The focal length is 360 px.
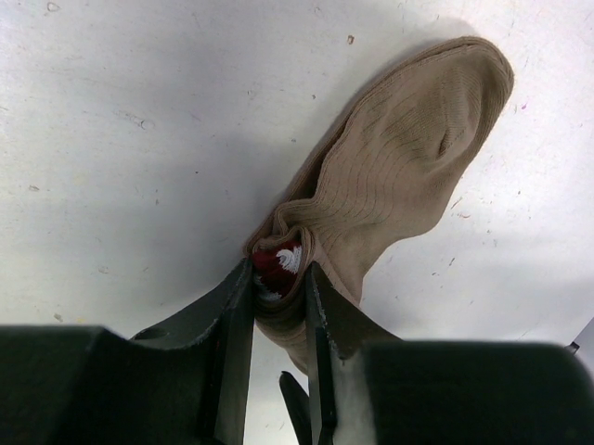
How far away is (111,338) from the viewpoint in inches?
1.61

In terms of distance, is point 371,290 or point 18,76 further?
point 371,290

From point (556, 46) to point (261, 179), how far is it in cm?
16.7

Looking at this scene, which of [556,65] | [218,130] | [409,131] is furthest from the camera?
[556,65]

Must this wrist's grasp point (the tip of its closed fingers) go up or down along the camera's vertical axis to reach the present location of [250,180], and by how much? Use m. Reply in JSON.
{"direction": "up", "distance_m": 0.034}

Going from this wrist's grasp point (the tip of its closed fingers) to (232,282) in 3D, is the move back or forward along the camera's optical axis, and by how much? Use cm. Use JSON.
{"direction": "back", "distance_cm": 3.5}

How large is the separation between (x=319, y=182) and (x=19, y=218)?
100 millimetres

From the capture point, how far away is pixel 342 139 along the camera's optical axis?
5.62 inches

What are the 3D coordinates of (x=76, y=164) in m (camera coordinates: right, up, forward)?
(-0.065, 0.018, 0.106)

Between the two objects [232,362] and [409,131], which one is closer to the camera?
[232,362]

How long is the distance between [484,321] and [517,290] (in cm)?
4.2

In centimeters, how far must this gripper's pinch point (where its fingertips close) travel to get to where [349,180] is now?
4.6

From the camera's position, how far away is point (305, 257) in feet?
0.472

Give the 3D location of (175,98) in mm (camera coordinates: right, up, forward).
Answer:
(-36, 38, 110)

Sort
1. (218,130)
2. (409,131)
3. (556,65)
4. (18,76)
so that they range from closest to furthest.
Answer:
(18,76), (218,130), (409,131), (556,65)

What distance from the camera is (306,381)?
0.235 metres

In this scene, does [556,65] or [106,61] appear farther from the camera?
[556,65]

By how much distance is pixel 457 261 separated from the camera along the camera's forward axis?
0.249 m

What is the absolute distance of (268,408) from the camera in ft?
0.757

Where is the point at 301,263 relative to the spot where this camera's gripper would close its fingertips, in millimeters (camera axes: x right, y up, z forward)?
(8, 2, -5)

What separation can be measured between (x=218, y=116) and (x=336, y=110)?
0.152 feet

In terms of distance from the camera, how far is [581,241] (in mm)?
346

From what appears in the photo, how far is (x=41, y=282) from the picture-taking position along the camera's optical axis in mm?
119

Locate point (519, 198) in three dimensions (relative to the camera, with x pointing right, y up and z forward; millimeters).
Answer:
(152, 18, 245)

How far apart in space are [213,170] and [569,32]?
190 mm

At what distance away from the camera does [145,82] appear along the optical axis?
10.4 centimetres

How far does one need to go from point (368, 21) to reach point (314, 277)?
9.1 cm
